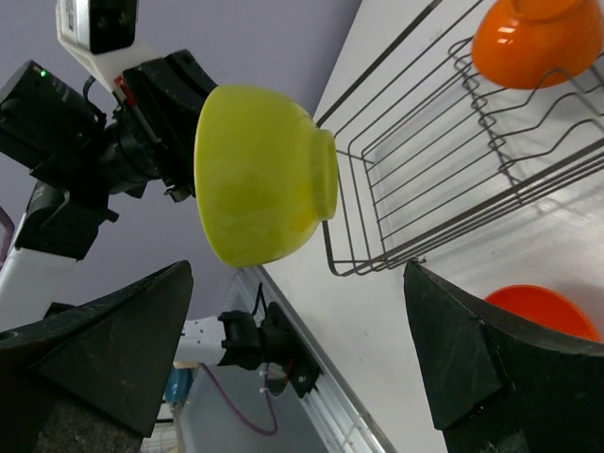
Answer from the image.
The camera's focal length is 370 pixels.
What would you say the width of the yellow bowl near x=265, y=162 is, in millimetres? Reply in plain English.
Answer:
The width across the yellow bowl near x=265, y=162 works out to 76 mm.
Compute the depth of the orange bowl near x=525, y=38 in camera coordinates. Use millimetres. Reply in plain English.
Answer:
The orange bowl near x=525, y=38 has a depth from the camera of 333 mm.
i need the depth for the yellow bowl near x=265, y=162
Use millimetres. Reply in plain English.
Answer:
The distance from the camera to the yellow bowl near x=265, y=162 is 180 mm.
